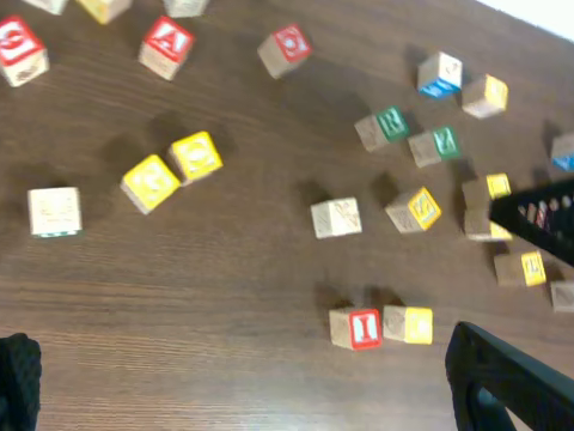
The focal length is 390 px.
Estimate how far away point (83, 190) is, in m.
0.30
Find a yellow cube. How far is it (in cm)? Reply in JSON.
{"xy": [150, 181], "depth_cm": 28.9}
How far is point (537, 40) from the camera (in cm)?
51.5
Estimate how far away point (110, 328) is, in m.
0.29
